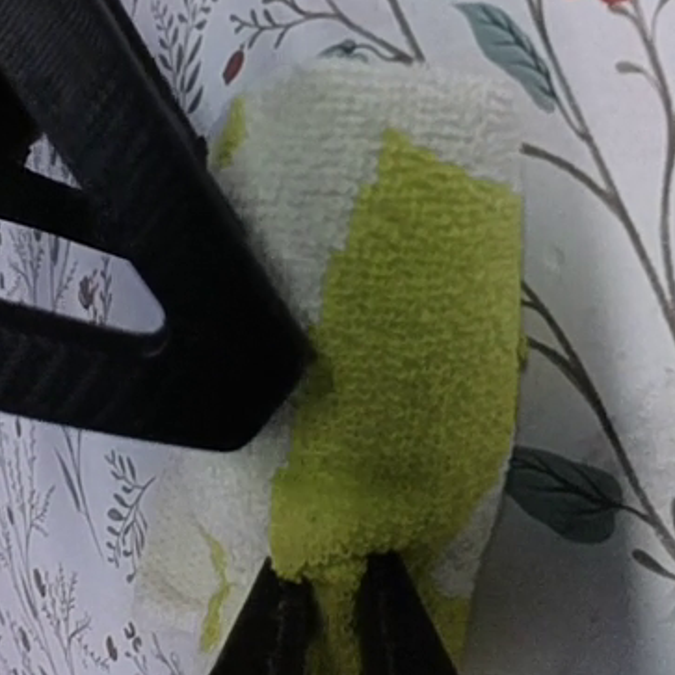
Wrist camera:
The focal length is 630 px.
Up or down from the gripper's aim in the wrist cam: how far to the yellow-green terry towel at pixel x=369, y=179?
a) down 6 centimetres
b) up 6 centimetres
b) up 6 centimetres

